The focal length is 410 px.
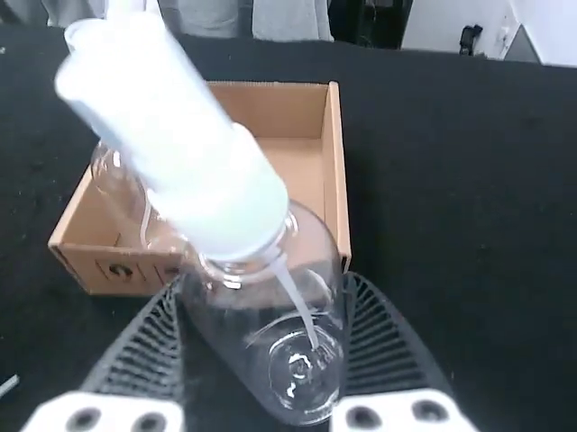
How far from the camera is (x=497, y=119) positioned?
329 millimetres

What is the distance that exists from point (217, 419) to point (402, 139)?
23.2 centimetres

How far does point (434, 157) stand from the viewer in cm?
30.3

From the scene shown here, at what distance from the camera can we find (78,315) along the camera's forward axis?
0.767ft

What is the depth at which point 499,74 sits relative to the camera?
0.367 meters

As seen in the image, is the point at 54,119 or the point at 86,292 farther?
the point at 54,119

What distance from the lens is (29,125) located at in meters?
0.340

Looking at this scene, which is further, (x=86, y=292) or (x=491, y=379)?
(x=86, y=292)

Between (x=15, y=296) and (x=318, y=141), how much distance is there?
0.741 ft

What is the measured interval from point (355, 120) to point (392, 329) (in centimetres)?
25.9

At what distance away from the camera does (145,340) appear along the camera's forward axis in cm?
9.9

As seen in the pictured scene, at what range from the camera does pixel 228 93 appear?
29.7cm

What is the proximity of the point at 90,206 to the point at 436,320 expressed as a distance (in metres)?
0.204

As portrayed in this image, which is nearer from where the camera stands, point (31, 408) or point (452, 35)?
point (31, 408)

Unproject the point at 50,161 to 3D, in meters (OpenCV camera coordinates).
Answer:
(-0.178, -0.038, 0.313)

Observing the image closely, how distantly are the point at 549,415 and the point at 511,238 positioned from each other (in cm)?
10.3

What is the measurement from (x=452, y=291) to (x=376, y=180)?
0.304 ft

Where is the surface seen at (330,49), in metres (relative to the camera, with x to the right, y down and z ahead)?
(0.046, -0.158, 0.400)

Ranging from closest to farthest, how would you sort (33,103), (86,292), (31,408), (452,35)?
(31,408) → (86,292) → (33,103) → (452,35)

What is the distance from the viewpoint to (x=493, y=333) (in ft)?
0.721

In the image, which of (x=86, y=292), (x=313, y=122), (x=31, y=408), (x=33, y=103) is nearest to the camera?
(x=31, y=408)

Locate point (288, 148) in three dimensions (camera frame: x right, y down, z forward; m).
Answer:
(0.004, -0.048, 0.313)

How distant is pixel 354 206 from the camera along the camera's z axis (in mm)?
277
